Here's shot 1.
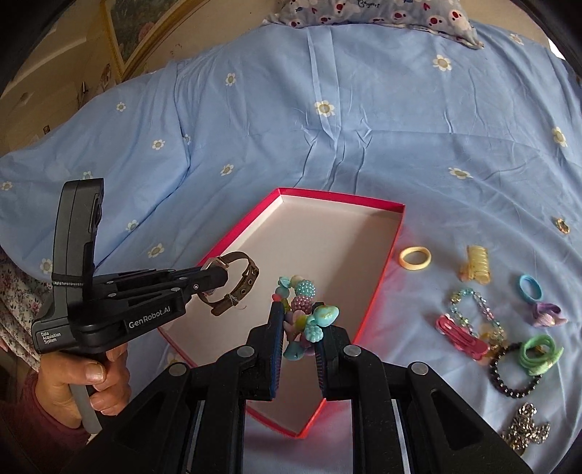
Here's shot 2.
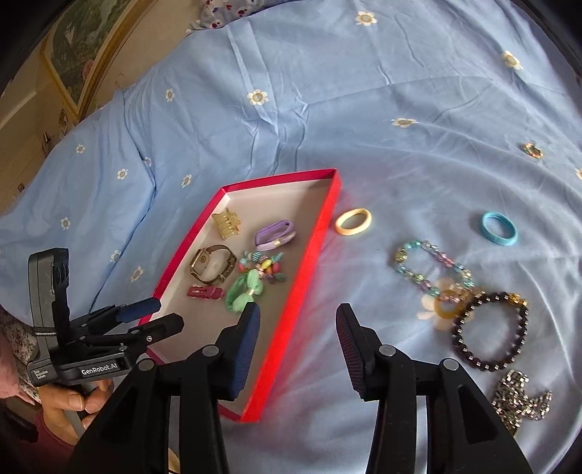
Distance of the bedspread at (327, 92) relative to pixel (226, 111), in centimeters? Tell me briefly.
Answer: Roughly 25.7cm.
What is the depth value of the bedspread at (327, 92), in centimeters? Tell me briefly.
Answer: It's roughly 38.4cm from the lens.
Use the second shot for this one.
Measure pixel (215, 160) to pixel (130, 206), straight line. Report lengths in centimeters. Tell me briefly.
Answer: I get 39.5cm.
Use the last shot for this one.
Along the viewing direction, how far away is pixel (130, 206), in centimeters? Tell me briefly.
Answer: Around 62.9cm.
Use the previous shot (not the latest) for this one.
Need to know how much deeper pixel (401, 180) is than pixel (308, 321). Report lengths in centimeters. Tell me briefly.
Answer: My estimate is 22.8cm.
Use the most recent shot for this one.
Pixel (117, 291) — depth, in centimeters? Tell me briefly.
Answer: About 44.4cm.
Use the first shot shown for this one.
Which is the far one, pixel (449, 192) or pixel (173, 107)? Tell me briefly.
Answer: Pixel (173, 107) is more distant.
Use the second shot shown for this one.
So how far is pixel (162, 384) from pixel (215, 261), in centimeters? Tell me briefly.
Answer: ~24.1cm
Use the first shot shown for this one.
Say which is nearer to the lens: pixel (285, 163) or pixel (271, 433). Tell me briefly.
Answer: Pixel (271, 433) is closer to the camera.
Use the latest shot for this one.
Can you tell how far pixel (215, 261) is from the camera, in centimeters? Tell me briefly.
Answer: Estimated at 29.1cm.
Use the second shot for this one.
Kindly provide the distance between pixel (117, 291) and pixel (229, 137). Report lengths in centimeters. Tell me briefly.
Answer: Best guess: 49.5cm.
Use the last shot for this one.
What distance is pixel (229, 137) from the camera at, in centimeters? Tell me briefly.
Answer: Depth: 49.9cm.
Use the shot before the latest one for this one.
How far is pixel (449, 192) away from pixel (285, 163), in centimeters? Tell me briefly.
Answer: That's roughly 37.4cm.
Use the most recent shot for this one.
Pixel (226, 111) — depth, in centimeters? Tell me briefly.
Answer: Depth: 46.6cm.
